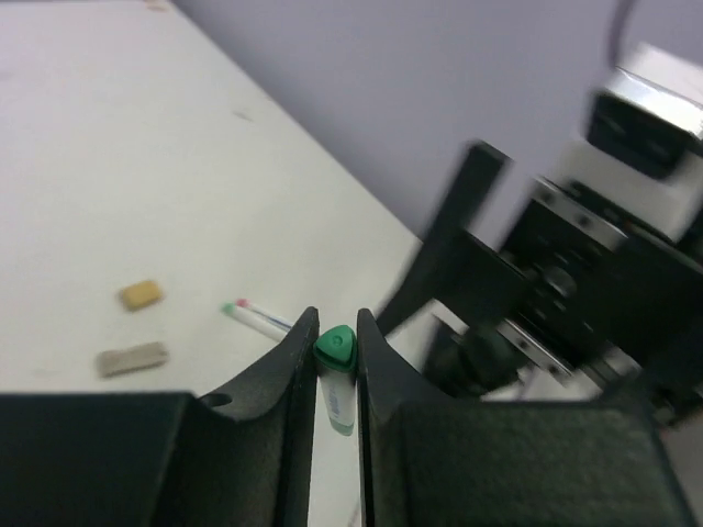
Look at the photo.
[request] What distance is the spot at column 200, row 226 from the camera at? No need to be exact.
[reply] 0.52 metres
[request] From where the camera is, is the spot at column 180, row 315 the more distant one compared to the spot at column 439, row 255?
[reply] yes
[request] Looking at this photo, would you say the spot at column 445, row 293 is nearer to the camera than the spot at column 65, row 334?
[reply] yes
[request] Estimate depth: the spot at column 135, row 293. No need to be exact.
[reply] 0.42 metres
